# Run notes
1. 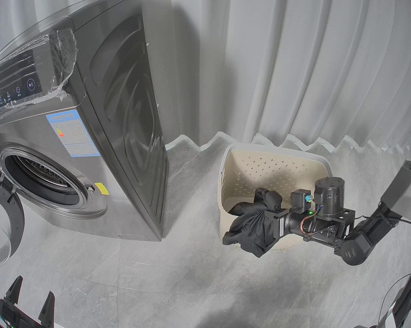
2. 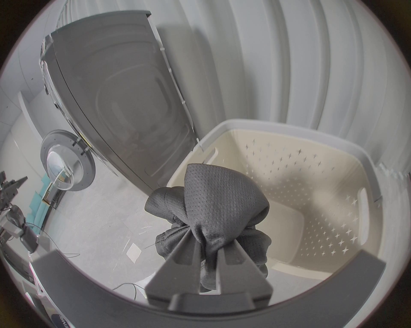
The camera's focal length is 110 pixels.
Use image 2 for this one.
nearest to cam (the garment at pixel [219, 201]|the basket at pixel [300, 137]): the garment
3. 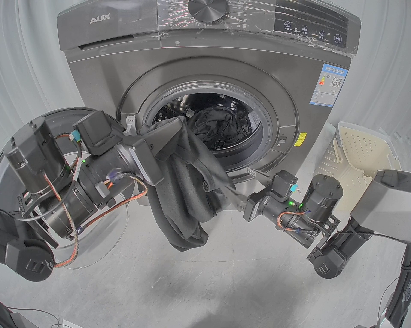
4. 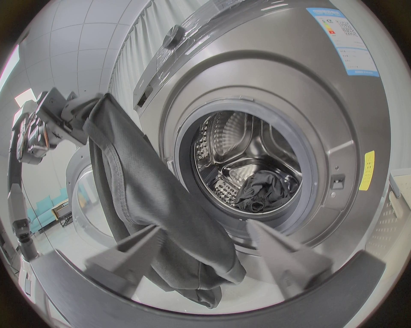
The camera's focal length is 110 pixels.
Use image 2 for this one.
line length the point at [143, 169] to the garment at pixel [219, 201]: 37 centimeters
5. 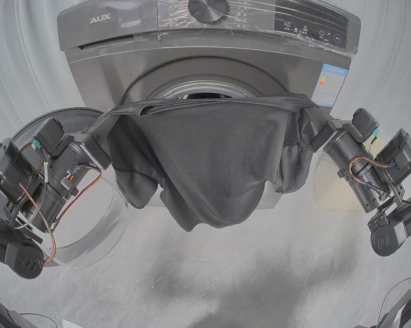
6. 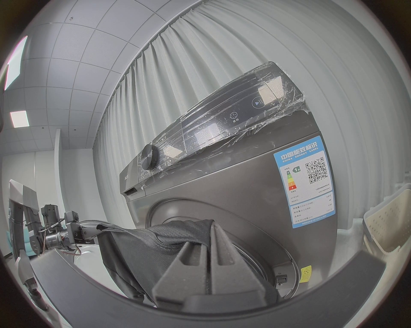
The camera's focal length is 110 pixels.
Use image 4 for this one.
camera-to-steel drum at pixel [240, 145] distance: 48 centimeters
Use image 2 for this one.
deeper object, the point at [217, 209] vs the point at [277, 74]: the point at [277, 74]
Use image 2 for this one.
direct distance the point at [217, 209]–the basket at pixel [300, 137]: 27 centimeters
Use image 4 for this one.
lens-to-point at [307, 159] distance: 12 centimeters
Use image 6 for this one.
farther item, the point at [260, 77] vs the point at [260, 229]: the point at [260, 229]
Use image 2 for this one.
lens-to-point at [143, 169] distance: 36 centimeters
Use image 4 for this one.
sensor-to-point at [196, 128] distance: 27 centimeters
